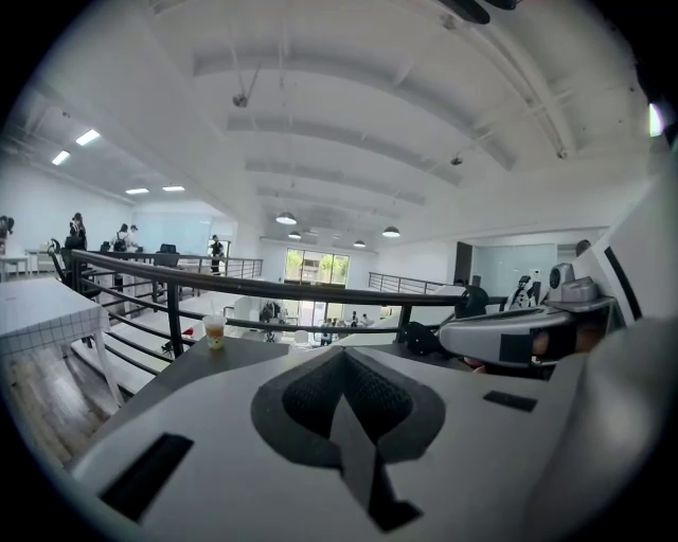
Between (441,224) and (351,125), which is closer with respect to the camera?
(351,125)

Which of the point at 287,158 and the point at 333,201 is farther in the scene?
the point at 333,201

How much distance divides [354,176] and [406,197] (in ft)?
5.982

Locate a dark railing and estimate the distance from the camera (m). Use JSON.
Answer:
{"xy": [265, 288], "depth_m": 0.745}

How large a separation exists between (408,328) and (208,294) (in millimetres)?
4403

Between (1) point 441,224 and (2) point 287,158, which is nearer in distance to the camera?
(2) point 287,158

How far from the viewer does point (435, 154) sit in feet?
9.095

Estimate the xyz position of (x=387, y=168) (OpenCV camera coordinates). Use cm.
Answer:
(114.5, -258.8, 362.0)

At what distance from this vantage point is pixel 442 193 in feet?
13.500

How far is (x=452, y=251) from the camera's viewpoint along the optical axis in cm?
417.5

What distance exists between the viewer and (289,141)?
2.907 metres

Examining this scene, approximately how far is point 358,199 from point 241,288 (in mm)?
5330

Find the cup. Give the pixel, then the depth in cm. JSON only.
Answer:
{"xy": [215, 331], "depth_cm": 50.3}

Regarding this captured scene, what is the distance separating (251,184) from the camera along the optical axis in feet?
14.611

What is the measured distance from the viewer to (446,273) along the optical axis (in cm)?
419.3

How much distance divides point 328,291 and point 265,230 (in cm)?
674.8

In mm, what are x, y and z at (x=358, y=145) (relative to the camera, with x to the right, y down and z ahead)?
(342, -2616, 2860)

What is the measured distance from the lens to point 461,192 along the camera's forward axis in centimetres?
357.5

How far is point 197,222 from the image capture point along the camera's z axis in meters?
4.161
